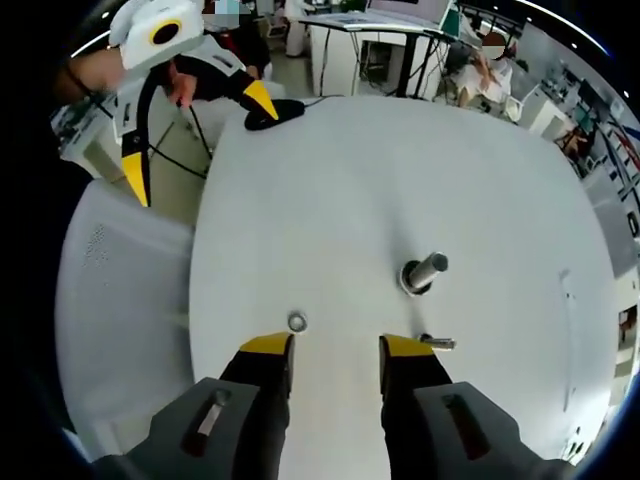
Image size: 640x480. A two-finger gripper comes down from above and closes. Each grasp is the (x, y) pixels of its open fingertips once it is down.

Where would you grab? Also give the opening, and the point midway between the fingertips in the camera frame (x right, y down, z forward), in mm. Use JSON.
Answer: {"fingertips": [[410, 255], [434, 292]], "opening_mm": 40, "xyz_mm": [85, 26, 176]}

